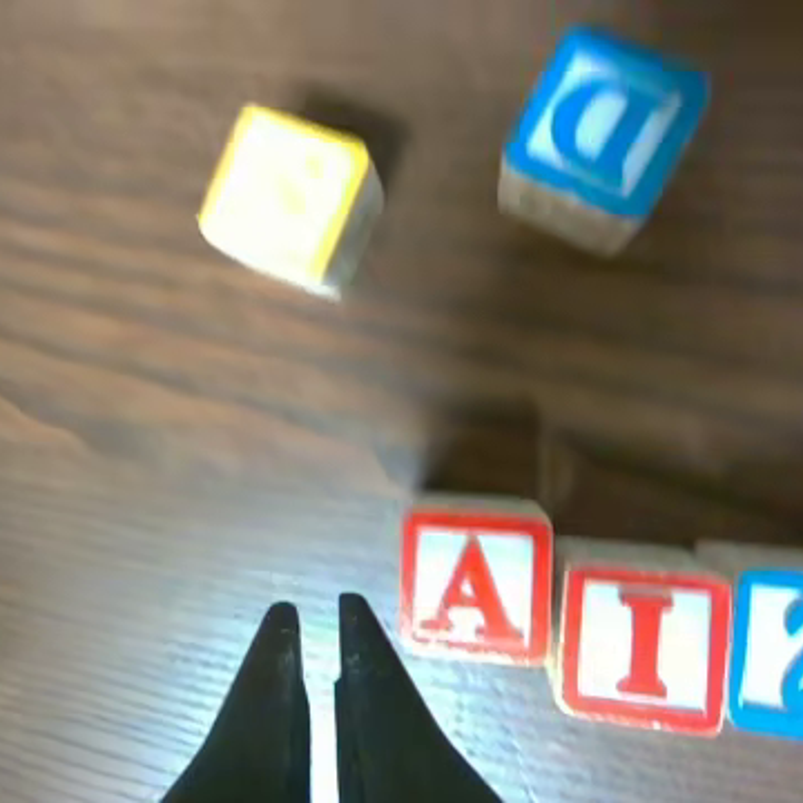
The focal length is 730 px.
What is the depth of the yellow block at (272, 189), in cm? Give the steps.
Actual span ≈ 3.9 cm
Opposite edges: (214, 165), (370, 230)
Apparent span = √((370 − 214)² + (230 − 165)²) = 169 px
Depth = focal length × actual span / apparent span = 730 × 3.9 / 169 = 16.8 cm
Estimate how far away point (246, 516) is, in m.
0.187
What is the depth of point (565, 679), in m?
0.140
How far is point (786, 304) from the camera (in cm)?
16.0
